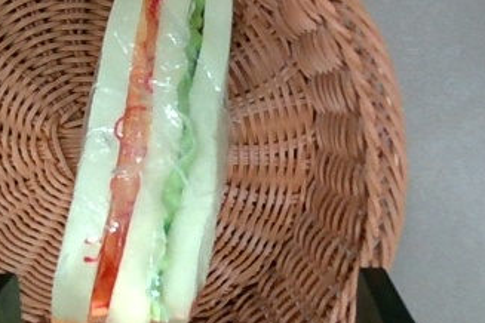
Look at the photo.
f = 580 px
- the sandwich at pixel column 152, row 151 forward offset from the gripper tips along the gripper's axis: 4.3 cm
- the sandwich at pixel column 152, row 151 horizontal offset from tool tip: left: 2.8 cm
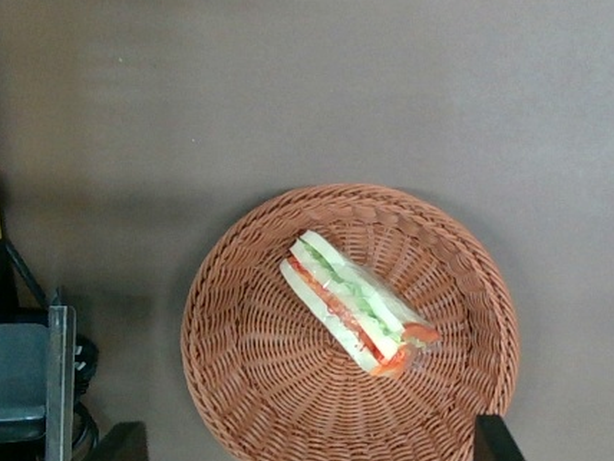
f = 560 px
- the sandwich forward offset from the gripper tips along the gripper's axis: 25.8 cm
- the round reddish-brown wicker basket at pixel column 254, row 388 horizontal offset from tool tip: left: 11.4 cm
